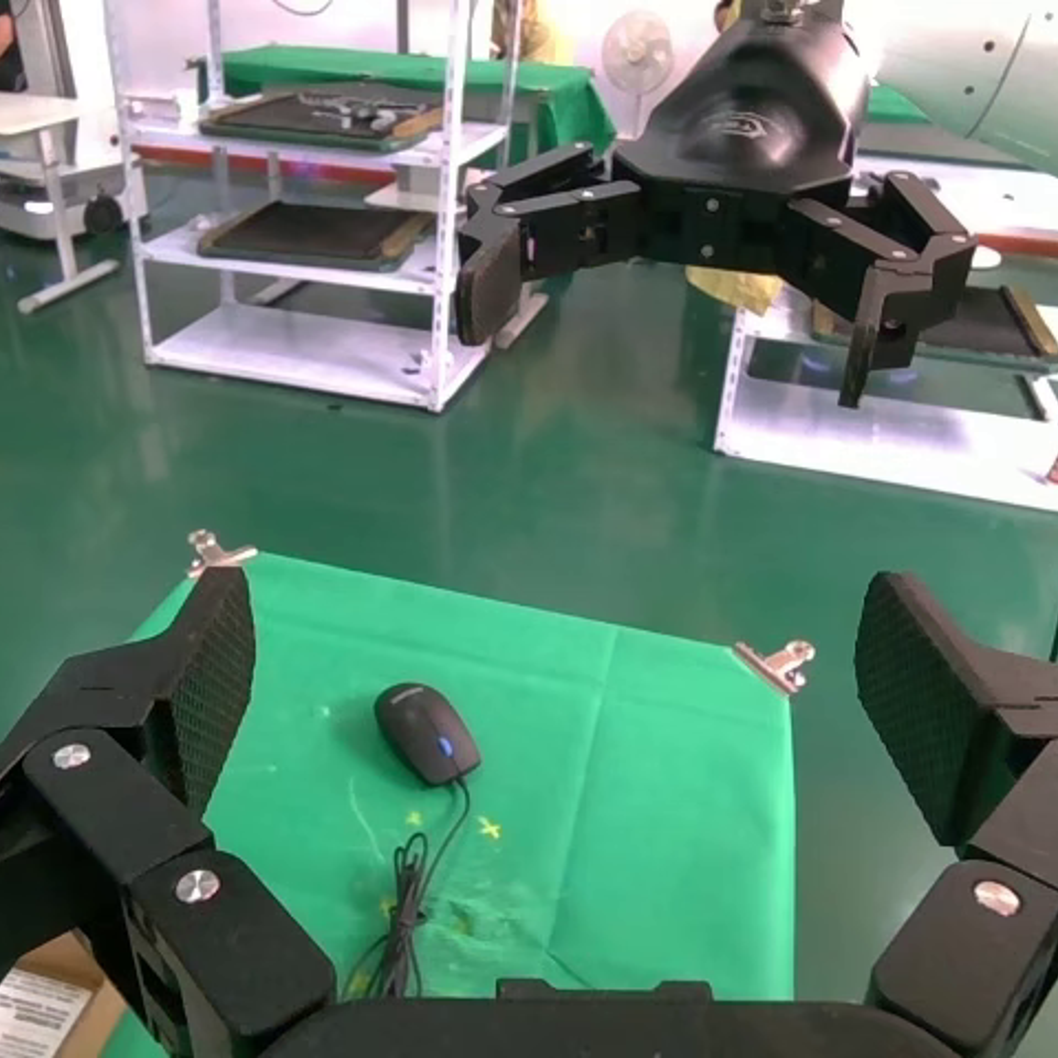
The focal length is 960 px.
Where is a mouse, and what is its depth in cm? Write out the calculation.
Location: (422, 726)
Opposite edges: (393, 687), (460, 777)
Apparent size = √((460 - 393)² + (777 - 687)²) = 112 px
Actual size ≈ 9.5 cm
Depth = focal length · actual size / apparent size = 960 · 9.5 / 112 = 81.4 cm
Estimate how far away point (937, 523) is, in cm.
258.3
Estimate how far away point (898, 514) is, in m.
2.607
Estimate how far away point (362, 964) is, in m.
0.638
